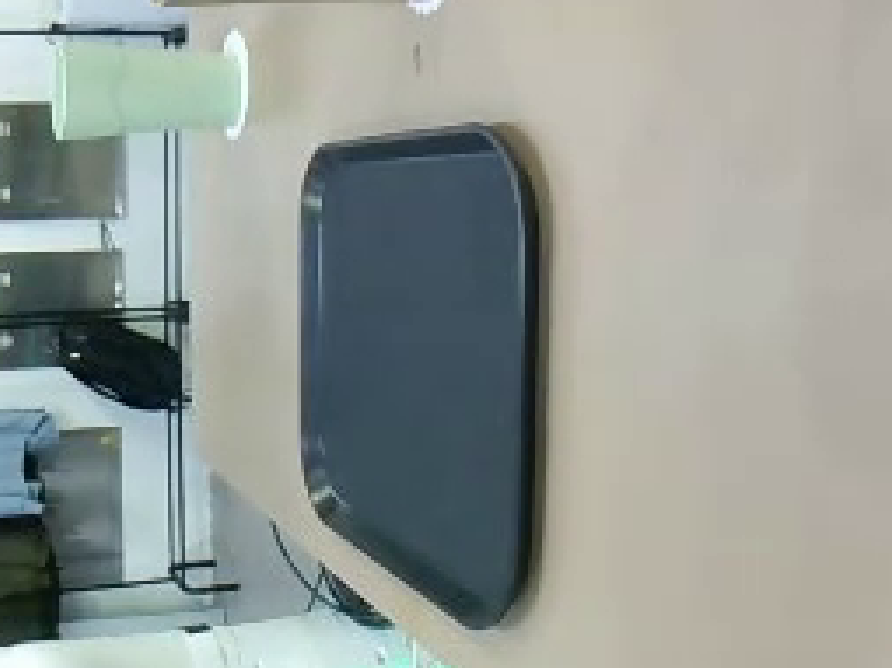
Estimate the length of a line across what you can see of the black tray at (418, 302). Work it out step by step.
Actual span ≈ 26.6 cm
Edge pixels: (419, 134), (419, 589)
Apparent span = 589 - 134 = 455 px
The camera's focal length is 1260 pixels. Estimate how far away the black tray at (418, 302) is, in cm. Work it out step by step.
Distance from the camera = focal length · actual span / apparent span = 1260 · 26.6 / 455 = 73.7 cm
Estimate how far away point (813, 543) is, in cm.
41.9
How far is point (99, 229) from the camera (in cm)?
443.0
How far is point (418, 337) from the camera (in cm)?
73.5
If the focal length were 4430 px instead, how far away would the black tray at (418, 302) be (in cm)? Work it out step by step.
Distance from the camera = focal length · actual span / apparent span = 4430 · 26.6 / 455 = 259.0 cm
